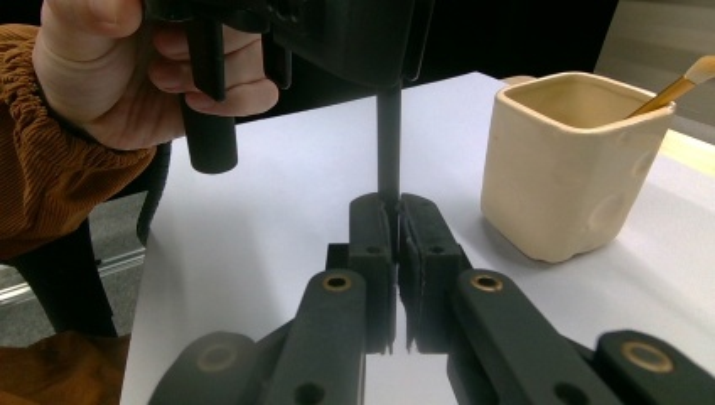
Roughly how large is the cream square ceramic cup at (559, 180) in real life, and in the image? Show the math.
Physical size ≈ 13.6 cm
Opposite edges: (534, 256), (595, 74)
Size in pixels = √((595 - 534)² + (256 - 74)²) = 192 px
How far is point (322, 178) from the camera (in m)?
0.39
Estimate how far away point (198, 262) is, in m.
0.31
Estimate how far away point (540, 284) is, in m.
0.25
